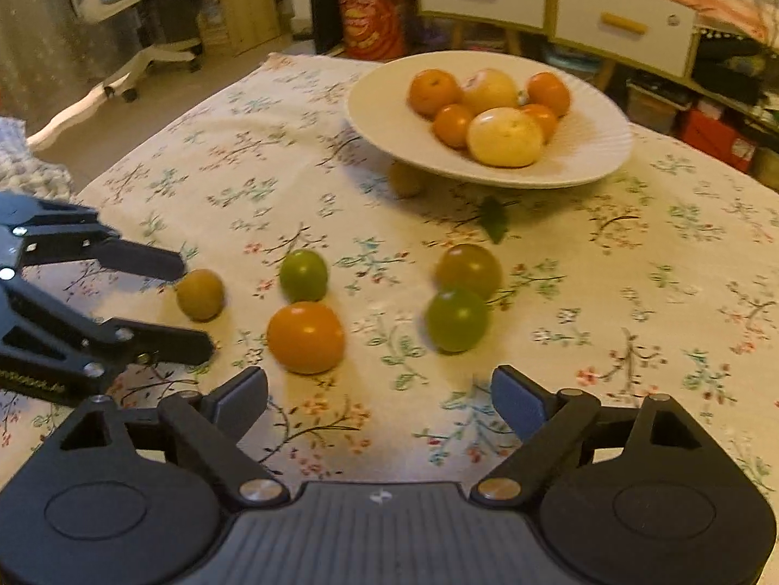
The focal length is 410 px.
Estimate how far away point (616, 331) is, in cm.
17.4
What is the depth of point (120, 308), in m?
0.214
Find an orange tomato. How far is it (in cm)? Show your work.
Pixel: (305, 334)
Edges: (293, 303), (317, 373)
Size in pixels = √((317 - 293)² + (373 - 303)²) = 74 px
Actual size ≈ 3.2 cm
Depth = focal length · actual size / size in pixels = 410 · 3.2 / 74 = 17.7 cm
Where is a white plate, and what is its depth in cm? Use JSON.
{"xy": [592, 142], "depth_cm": 24.5}
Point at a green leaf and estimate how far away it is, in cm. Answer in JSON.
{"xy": [492, 213], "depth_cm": 24.0}
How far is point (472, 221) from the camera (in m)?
0.242
